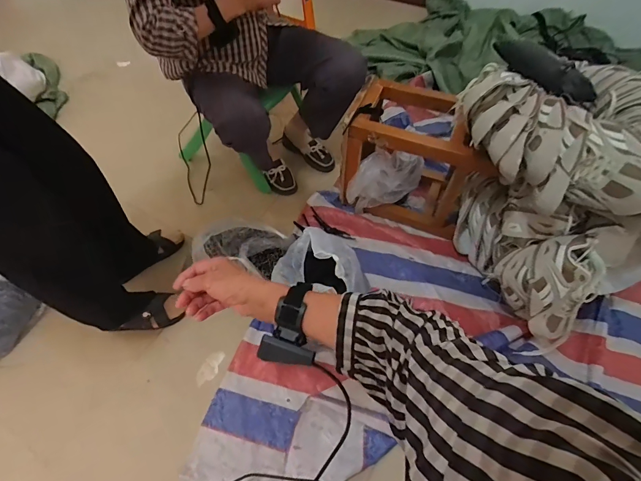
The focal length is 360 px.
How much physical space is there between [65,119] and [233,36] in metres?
1.338

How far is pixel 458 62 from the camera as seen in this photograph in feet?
4.417

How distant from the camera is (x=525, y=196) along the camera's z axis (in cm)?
76.8

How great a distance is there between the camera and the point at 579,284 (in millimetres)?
675

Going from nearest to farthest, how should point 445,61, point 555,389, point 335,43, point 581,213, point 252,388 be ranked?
point 555,389 → point 581,213 → point 252,388 → point 335,43 → point 445,61

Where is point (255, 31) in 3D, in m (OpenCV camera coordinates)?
(-0.176, -0.563, 0.959)

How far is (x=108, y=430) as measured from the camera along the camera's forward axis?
794 mm

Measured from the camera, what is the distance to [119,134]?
1816 mm

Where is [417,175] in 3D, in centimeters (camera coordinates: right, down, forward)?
(27.7, -18.8, 102.2)

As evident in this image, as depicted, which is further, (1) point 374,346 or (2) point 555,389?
(1) point 374,346

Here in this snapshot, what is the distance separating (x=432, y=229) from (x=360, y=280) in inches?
13.64

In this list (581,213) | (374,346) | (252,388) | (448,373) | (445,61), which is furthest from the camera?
(445,61)

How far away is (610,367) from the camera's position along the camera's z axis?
786 millimetres

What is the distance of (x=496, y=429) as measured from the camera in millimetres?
198

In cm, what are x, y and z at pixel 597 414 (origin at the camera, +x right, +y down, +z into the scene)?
(13.6, 8.6, 17.5)

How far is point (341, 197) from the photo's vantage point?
1.116 metres

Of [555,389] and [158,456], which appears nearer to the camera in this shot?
[555,389]

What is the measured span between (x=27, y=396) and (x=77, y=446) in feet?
0.584

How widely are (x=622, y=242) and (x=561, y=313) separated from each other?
0.227 m

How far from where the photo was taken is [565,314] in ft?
2.354

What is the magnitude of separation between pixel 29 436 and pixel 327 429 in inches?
25.90

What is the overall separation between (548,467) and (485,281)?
2.720 feet

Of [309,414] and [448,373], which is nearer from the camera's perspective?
[448,373]
